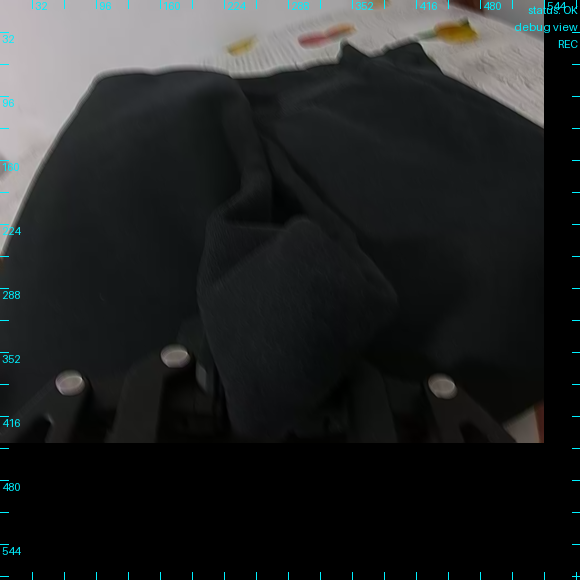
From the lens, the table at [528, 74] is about 21 cm away.
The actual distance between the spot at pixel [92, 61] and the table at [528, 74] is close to 65 cm.
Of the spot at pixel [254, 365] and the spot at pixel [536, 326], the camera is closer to the spot at pixel [254, 365].
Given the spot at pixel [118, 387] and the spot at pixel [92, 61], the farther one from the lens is the spot at pixel [92, 61].
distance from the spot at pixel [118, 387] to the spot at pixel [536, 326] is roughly 14 cm
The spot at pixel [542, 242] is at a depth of 12 cm.
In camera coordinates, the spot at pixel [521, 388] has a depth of 9 cm.
